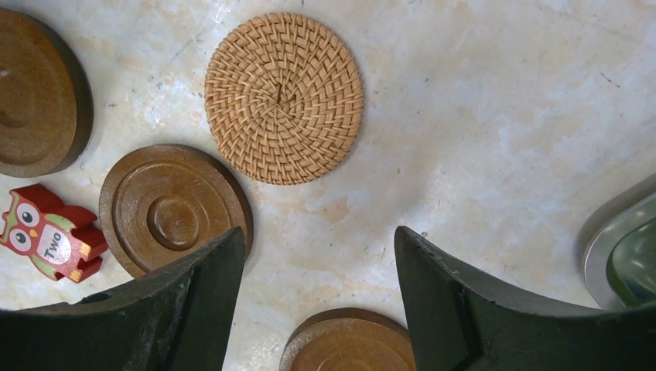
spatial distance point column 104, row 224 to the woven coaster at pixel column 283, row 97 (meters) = 0.16
